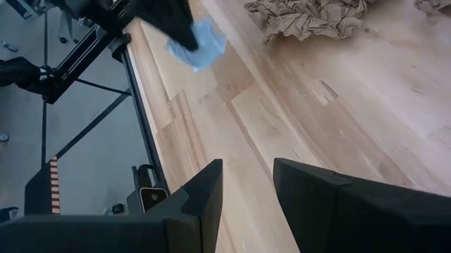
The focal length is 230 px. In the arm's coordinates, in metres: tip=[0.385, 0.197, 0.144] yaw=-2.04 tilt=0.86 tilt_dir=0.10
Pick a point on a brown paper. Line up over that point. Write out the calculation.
Brown paper: at (301, 18)
Spot straight below the gripper: (316, 187)
Error right in the image ≈ 0.011 m, after correcting for the viewing angle (in raw pixels, the point is left of the landing spot)
Error up in the image ≈ 0.190 m
Image right, in the arm's axes = (cos(yaw), sin(yaw)) = (cos(-2.04), sin(-2.04)) = (-0.452, -0.892)
Image up, in the arm's axes = (-sin(yaw), cos(yaw)) = (0.892, -0.452)
Move = error right × image right + error up × image up = 0.011 × (-0.452, -0.892) + 0.190 × (0.892, -0.452) = (0.165, -0.096) m
Target = tip + move = (0.385, 0.197) + (0.165, -0.096) = (0.550, 0.101) m
Distance to move = √(0.165² + (-0.096)²) = 0.191 m
Lined up already (within 0.02 m)? 0.191 ≥ 0.02, so no
